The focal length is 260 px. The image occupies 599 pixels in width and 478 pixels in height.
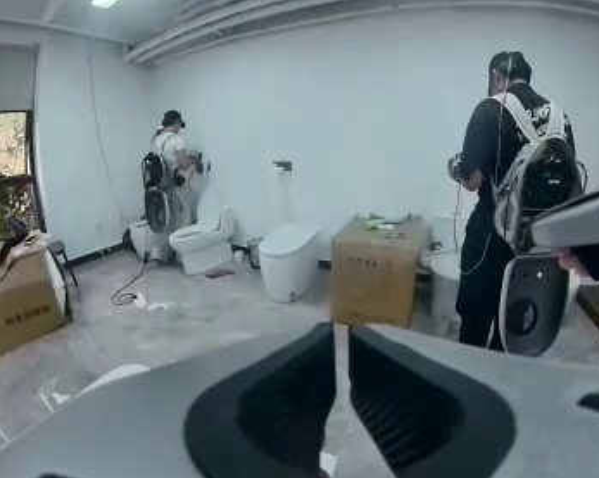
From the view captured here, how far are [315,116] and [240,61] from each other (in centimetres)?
119.9

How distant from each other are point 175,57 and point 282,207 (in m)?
2.679

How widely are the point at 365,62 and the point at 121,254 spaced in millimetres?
3762

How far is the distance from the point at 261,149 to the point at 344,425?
259.5cm

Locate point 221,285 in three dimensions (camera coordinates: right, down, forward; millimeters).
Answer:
(-774, 470, 2615)

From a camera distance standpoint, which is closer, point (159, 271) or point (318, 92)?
point (318, 92)

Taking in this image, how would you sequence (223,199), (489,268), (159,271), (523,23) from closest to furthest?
(489,268) < (523,23) < (159,271) < (223,199)

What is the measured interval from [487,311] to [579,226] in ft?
3.834

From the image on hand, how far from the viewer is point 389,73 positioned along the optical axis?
195.9 centimetres

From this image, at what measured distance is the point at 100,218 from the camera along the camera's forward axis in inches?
124.24

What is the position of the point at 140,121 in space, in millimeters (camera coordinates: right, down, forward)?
(-2362, -1612, 3337)

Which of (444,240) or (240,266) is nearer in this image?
(444,240)

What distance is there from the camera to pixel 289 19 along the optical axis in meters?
2.141

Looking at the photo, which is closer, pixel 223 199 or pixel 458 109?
pixel 458 109

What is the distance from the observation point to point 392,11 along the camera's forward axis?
1.739 meters

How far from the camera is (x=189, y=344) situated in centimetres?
179.8

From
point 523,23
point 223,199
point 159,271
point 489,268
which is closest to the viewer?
point 489,268

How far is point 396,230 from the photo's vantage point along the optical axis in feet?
6.379

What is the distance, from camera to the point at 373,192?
2.369m

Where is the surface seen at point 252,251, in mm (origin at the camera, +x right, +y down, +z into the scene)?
(-525, 140, 2971)

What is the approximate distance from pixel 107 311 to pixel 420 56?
140.53 inches

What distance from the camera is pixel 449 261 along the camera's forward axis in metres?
1.837

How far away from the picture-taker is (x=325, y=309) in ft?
7.097
